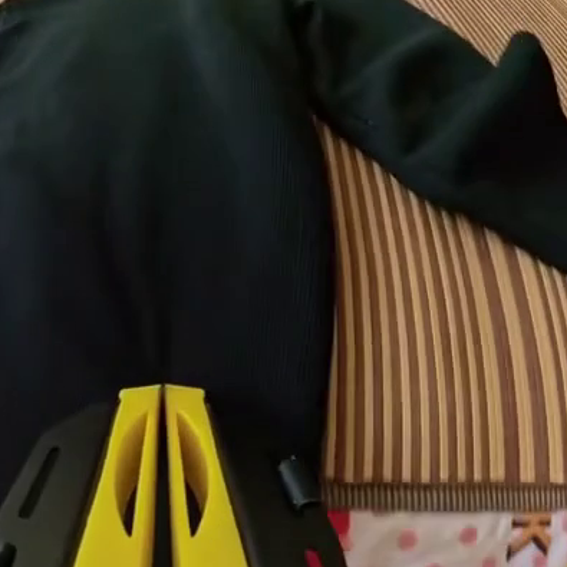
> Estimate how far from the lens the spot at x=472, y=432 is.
8.0 in
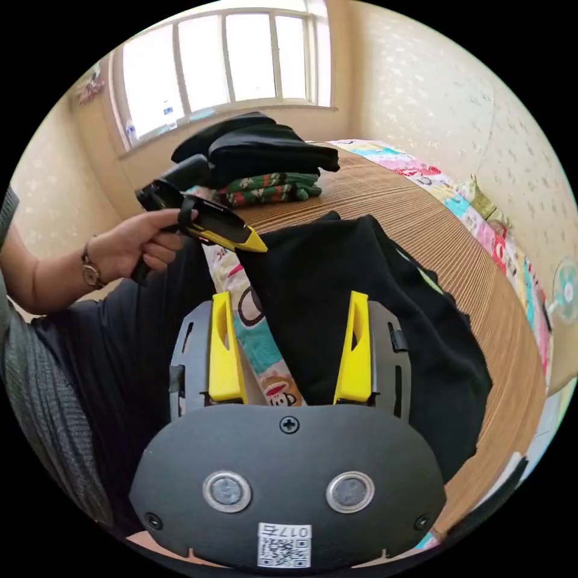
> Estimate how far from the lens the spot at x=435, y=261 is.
15.6 in
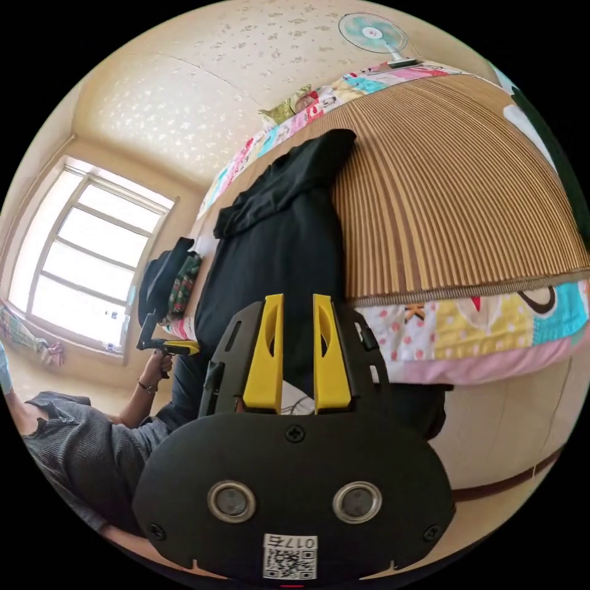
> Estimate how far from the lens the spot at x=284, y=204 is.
16.7 in
